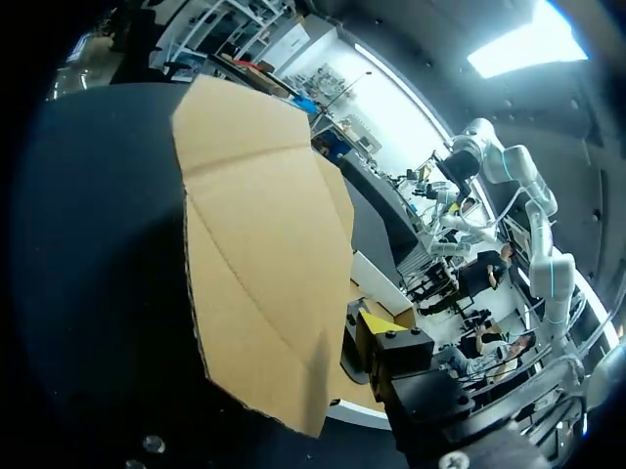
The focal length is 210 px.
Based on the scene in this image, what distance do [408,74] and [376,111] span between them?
46.54 inches

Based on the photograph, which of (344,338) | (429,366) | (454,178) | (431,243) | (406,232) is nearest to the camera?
(429,366)

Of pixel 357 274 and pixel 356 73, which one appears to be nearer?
pixel 357 274

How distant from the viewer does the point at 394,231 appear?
4.066 ft

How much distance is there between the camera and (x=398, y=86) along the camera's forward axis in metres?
3.259

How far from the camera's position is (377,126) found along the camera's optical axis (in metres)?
3.780

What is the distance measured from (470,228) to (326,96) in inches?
157.30

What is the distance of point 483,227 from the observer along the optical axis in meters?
1.125

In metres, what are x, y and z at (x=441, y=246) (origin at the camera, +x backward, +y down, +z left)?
(-1.692, 0.046, -1.111)

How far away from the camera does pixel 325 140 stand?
371.2 cm

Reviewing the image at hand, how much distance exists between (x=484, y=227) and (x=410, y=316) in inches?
51.77

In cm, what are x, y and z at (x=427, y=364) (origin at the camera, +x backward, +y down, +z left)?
(-6.7, 5.2, -4.4)

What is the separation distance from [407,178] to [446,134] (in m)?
2.861

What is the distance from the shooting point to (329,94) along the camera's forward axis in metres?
3.591

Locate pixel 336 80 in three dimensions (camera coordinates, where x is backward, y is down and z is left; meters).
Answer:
(-3.416, -3.458, -0.318)

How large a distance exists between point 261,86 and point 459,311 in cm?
557.8

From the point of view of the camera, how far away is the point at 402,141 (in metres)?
3.815

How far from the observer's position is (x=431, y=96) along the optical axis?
9.945 feet

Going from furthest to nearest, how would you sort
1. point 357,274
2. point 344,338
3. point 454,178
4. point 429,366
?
1. point 454,178
2. point 357,274
3. point 344,338
4. point 429,366

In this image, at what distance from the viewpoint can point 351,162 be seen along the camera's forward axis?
1131 millimetres

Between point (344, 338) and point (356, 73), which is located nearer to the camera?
point (344, 338)

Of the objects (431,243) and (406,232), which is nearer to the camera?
(406,232)

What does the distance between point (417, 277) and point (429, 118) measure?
3.652 m
